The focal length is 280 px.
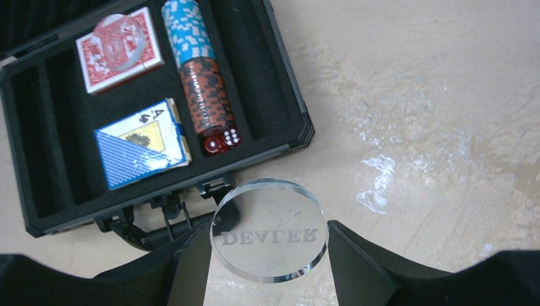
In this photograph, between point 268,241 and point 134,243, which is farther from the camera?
point 134,243

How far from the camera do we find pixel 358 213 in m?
0.287

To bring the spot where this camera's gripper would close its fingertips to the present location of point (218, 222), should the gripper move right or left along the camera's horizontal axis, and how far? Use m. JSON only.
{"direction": "left", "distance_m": 0.025}

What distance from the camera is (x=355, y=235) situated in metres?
0.112

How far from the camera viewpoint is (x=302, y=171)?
30.1cm

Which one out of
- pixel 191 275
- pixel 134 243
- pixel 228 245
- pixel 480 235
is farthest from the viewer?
pixel 134 243

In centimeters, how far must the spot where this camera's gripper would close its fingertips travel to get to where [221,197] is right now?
14.0

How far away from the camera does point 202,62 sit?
0.847ft

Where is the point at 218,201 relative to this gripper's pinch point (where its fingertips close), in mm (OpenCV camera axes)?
(-55, 9, 131)

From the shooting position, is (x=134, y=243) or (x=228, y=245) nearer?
(x=228, y=245)

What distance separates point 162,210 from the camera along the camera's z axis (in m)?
0.296

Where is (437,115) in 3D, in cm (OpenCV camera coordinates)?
(16.5, -4.2, 27.9)

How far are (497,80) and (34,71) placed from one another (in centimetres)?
51.3

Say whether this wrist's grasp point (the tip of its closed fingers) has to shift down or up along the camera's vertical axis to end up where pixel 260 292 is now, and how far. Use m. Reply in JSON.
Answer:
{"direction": "down", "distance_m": 0.113}

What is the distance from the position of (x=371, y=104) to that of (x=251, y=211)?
209 millimetres

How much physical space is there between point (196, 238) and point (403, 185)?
236 millimetres

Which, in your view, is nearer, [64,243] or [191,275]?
[191,275]

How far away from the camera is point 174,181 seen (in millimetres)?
270

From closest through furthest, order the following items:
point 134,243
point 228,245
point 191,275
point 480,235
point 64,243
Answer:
point 191,275 → point 228,245 → point 480,235 → point 134,243 → point 64,243

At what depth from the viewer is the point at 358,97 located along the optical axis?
29.5cm

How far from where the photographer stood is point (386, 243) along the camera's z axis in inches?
11.01

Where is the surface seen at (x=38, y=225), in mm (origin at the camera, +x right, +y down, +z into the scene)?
(-260, 76, 300)

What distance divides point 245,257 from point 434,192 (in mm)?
223

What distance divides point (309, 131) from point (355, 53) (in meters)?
0.115

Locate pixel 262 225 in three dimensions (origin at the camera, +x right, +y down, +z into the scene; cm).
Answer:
(-0.6, 3.4, 13.7)

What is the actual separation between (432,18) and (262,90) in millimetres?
194

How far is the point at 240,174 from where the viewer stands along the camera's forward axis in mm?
314
